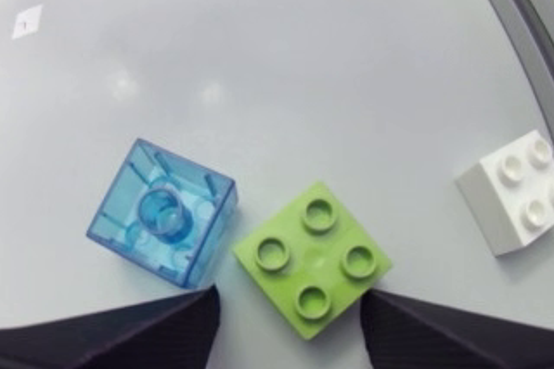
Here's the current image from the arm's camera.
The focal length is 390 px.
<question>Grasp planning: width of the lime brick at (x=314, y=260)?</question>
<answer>3.0 centimeters</answer>
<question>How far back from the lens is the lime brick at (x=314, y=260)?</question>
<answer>10.1 centimeters</answer>
